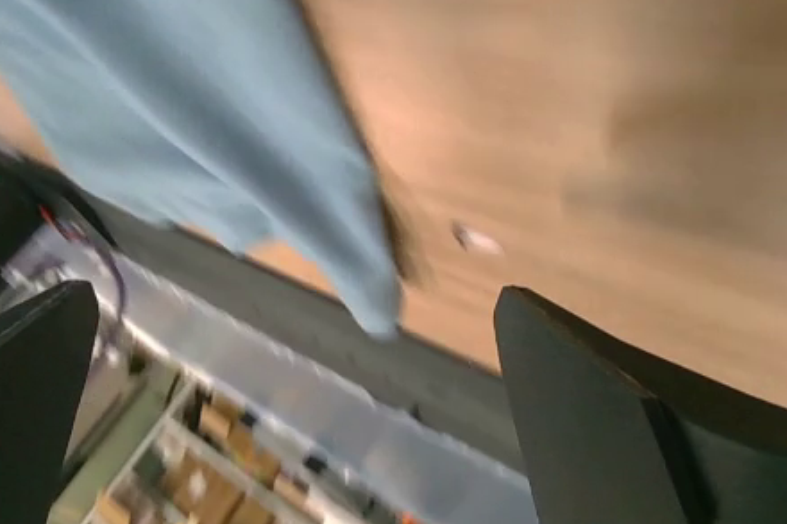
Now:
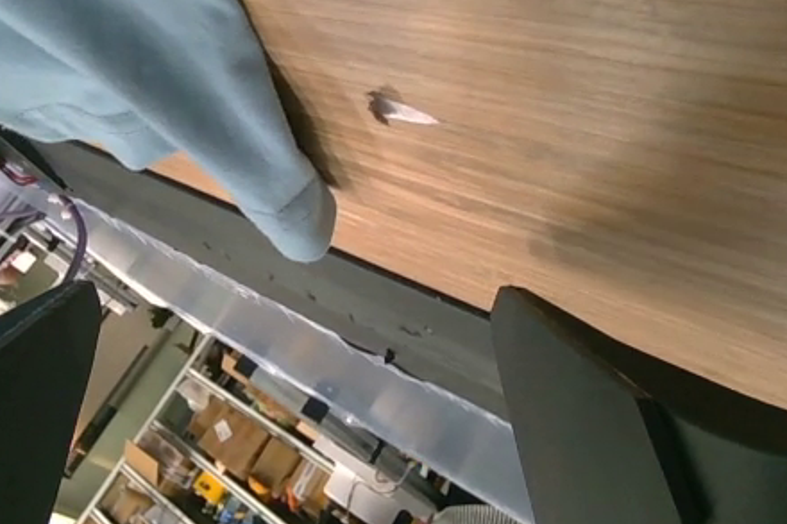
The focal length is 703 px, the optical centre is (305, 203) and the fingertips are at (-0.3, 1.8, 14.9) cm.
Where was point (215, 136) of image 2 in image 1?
[332, 239]
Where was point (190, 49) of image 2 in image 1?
[314, 171]
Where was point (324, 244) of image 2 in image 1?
[392, 321]
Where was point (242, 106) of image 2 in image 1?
[350, 218]
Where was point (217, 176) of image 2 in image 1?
[326, 269]
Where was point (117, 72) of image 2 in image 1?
[249, 181]
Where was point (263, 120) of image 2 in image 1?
[370, 232]
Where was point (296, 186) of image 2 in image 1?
[381, 278]
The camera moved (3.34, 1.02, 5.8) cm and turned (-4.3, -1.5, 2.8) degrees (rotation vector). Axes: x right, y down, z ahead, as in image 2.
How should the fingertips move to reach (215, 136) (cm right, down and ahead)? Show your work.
Same point in image 1: (332, 239)
Lens distortion: small
With the camera's turn undone = (332, 239) rotated by (4.3, 1.5, -2.8) degrees = (351, 184)
Disparity in x = 351 − 215 = 136 px
Pixels from centre = 351 − 305 = 46 px
Depth = (focal length × move right − pixels from centre × move ahead) ÷ disparity = (703 × 3.34 − 46 × 5.8) ÷ 136 = (2348.02 − 266.8) ÷ 136 = 2081.22 ÷ 136 = 15.3 cm
Right of the camera = (x − centre x) × depth ÷ focal length = (215 − 305) × 15.3 ÷ 703 = -2.0 cm
Down from the camera = (y − centre y) × depth ÷ focal length = (136 − 203) × 15.3 ÷ 703 = -1.5 cm
From the fingertips = (right, down, depth) − fingertips = (-2.0, -1.5, 15.3) − (-0.3, 1.8, 14.9) = (-1.7, -3.3, 0.4) cm
Between the fingers? no
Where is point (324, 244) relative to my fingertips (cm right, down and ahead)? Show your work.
Same point in image 1: (392, 321)
Lens distortion: small
With the camera's turn undone = (392, 321) rotated by (4.3, 1.5, -2.8) degrees = (414, 263)
Disparity in x = 414 − 324 = 90 px
Pixels from centre = 414 − 305 = 109 px
Depth = (focal length × move right − pixels from centre × move ahead) ÷ disparity = (703 × 3.34 − 109 × 5.8) ÷ 90 = (2348.02 − 632.2) ÷ 90 = 1715.82 ÷ 90 = 19.1 cm
Right of the camera = (x − centre x) × depth ÷ focal length = (324 − 305) × 19.1 ÷ 703 = 0.5 cm
Down from the camera = (y − centre y) × depth ÷ focal length = (244 − 203) × 19.1 ÷ 703 = 1.1 cm
From the fingertips = (right, down, depth) − fingertips = (0.5, 1.1, 19.1) − (-0.3, 1.8, 14.9) = (0.8, -0.7, 4.2) cm
Between the fingers? no
